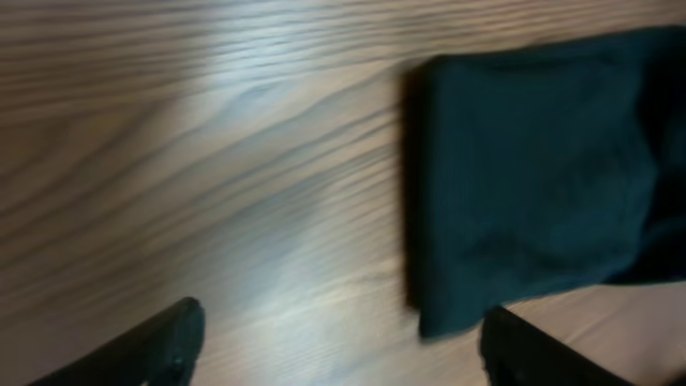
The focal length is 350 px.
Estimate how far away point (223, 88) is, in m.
0.158
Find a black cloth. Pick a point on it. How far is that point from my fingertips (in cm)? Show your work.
Where the fingertips would meet: at (340, 317), depth ≈ 9.5 cm
Black cloth: at (547, 197), depth ≈ 24.8 cm
Ahead = object depth - fingertip depth = 24.8 - 9.5 = 15.3 cm
Right of the fingertips ≈ 14.7 cm
Down from the fingertips ≈ -3.1 cm
Distance = √(ahead² + right² + down²) = √(15.3² + 14.7² + (-3.1)²) = 21.4 cm
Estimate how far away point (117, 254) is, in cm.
16.2
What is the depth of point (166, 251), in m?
0.171
